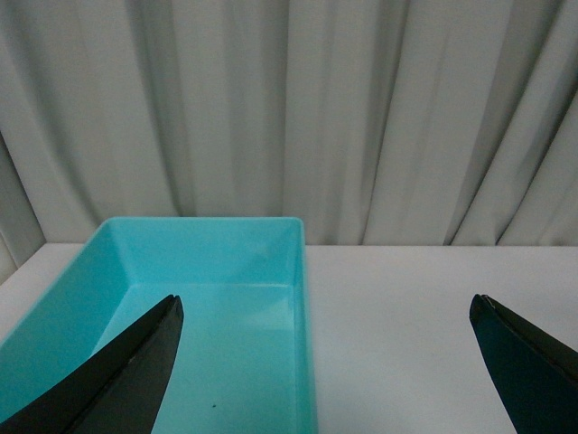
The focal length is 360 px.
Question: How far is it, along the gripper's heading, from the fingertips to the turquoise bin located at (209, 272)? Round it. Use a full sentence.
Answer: The forward offset of the turquoise bin located at (209, 272) from the gripper's fingertips along the gripper's pointing direction is 0.31 metres.

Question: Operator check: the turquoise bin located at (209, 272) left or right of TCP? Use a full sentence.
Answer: With the gripper as reference, the turquoise bin located at (209, 272) sits to the left.

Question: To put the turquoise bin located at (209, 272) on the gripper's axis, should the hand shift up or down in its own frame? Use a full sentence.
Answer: For pointing at the turquoise bin located at (209, 272), the required vertical shift in the gripper's frame is down.

